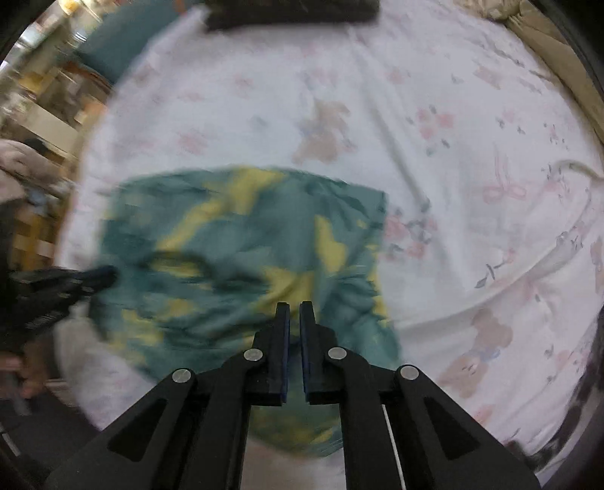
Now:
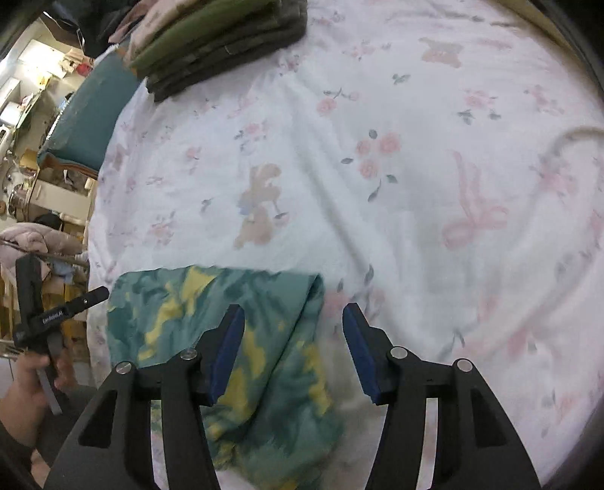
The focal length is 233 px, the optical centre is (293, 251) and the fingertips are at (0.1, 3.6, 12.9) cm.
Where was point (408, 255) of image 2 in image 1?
[455, 201]
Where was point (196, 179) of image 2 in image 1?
[244, 101]
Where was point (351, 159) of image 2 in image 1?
[413, 121]
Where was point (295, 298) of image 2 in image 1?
[372, 203]
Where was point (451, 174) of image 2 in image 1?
[489, 154]
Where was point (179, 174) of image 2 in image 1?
[223, 95]
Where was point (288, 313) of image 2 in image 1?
[368, 214]
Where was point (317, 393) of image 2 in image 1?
[380, 306]
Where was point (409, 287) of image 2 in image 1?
[455, 224]
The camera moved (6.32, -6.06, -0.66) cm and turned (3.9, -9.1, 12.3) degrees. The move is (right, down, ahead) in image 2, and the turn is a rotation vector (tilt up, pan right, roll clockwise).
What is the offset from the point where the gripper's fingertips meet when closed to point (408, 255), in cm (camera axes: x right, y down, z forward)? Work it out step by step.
In image 1: (455, 201)
Lens distortion: too large to triangulate
Depth ≈ 13.1 cm
Right of the camera ≈ 7.1 cm
Down from the camera ≈ 0.3 cm
From the fingertips = (right, down, depth) − fingertips = (7.1, 0.3, 13.1) − (0.1, 3.6, 12.9) = (7.0, -3.3, 0.2) cm
Would the fingertips close on that exact spot? no
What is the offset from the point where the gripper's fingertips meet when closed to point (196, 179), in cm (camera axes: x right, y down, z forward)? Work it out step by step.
In image 1: (244, 101)
Lens distortion: noticeable, but triangulation still works here
With the camera's turn undone = (244, 101) rotated by (-3.9, 9.1, -12.3) degrees = (256, 135)
Disparity in x = 256 − 196 = 60 px
Pixels from centre = 256 − 293 = -37 px
Depth = (focal length × move right − pixels from centre × move ahead) ÷ disparity = (233 × 6.32 − (-37) × (-0.66)) ÷ 60 = (1472.56 − 24.42) ÷ 60 = 1448.14 ÷ 60 = 24.1 cm
Right of the camera ≈ -11.1 cm
Down from the camera ≈ -8.3 cm
From the fingertips = (right, down, depth) − fingertips = (-11.1, -8.3, 24.1) − (0.1, 3.6, 12.9) = (-11.2, -11.9, 11.2) cm
Would the fingertips close on that exact spot? no
